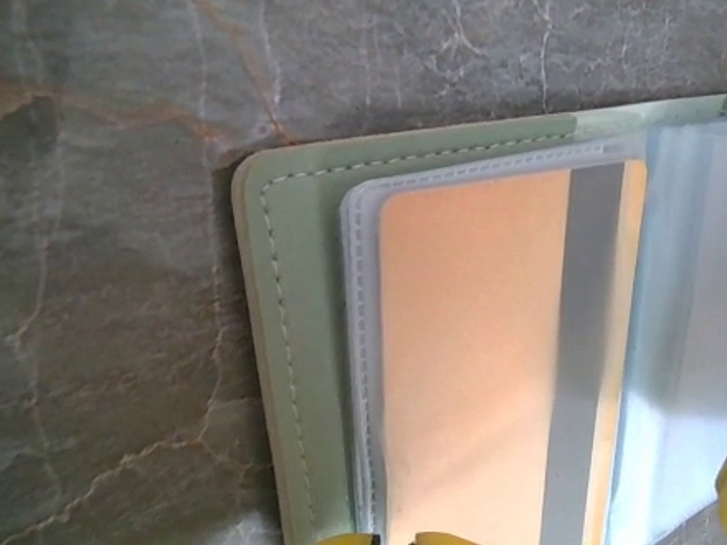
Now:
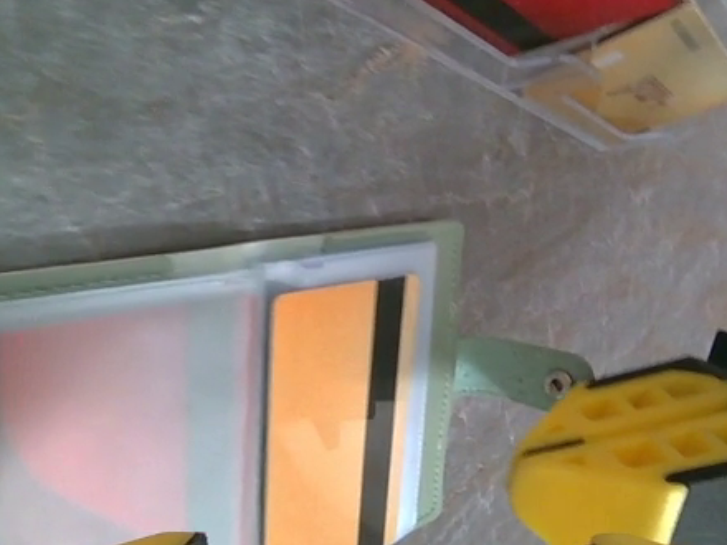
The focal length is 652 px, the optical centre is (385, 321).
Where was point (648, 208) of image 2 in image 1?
out of view
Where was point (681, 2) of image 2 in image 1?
out of view
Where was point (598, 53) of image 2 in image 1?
out of view
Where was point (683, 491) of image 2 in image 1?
out of view
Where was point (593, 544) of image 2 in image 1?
on the gripper
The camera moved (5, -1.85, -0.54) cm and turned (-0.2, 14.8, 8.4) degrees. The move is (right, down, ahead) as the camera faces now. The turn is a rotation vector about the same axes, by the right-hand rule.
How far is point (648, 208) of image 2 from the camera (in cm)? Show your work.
Same point in image 1: out of view, so can't triangulate
Estimated depth ≈ 35.1 cm
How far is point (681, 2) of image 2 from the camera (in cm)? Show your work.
Same point in image 1: out of view, so can't triangulate
Estimated depth ≈ 17.3 cm
